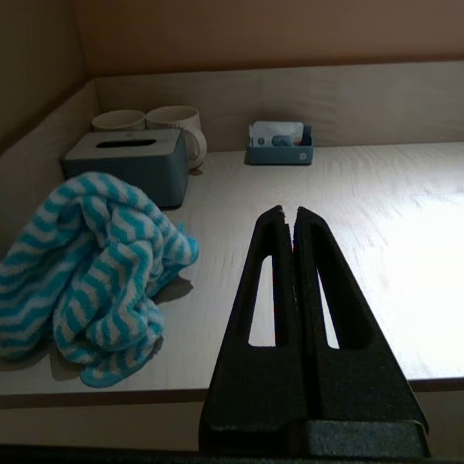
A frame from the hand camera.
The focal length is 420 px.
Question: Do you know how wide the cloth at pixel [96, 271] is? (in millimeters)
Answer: Around 144 mm.

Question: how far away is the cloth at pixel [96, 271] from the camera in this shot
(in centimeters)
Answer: Around 37.4 cm.

